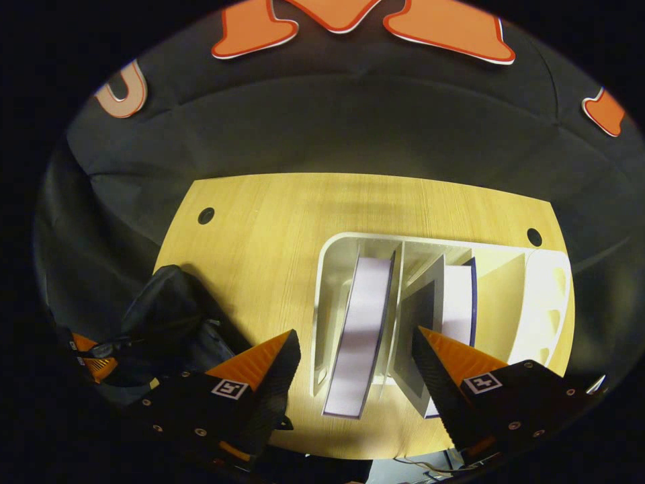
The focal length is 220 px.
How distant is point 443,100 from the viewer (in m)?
0.202

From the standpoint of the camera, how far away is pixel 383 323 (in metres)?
0.147

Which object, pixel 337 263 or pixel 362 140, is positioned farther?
pixel 362 140

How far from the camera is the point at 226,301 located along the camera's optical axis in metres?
0.411

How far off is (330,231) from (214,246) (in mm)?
282

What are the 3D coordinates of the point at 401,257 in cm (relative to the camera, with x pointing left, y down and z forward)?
(-8.4, 1.9, 21.9)

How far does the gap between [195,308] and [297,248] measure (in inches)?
9.95

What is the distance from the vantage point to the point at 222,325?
36.0 centimetres

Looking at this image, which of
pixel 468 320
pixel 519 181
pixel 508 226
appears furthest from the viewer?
pixel 508 226

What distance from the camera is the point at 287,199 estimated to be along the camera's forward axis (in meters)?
0.492

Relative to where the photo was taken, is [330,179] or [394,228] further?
[330,179]

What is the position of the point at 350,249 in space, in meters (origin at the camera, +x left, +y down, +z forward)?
(-0.033, 0.010, 0.253)

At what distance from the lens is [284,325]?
369 mm

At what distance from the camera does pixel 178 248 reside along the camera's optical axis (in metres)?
0.503

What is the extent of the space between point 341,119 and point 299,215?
245 mm

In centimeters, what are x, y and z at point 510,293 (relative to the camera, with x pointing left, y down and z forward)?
(-24.4, 7.6, 19.5)

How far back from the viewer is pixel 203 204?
0.549 m

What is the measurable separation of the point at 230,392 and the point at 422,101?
1.239 ft

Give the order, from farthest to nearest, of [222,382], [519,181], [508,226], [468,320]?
[508,226] > [519,181] > [468,320] > [222,382]

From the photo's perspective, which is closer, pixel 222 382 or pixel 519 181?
pixel 222 382

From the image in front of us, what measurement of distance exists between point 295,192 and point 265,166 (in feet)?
0.363

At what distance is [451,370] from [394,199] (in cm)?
41.6

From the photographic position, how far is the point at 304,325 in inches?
14.30
